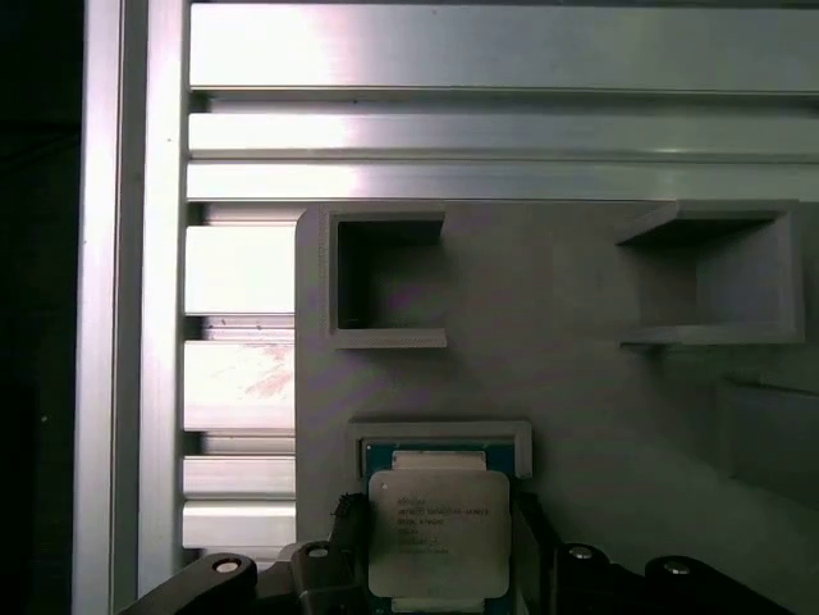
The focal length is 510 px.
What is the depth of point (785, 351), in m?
0.169
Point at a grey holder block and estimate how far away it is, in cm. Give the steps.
Pixel: (718, 263)
Opposite edges: (637, 275), (799, 271)
Size in pixels = sqrt((799 - 637)**2 + (275 - 271)**2) = 162 px
True size ~ 4.6 cm
Depth = focal length * true size / size in pixels = 510 * 4.6 / 162 = 14.5 cm
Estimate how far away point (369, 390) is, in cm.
16.8
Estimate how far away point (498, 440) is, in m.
0.157
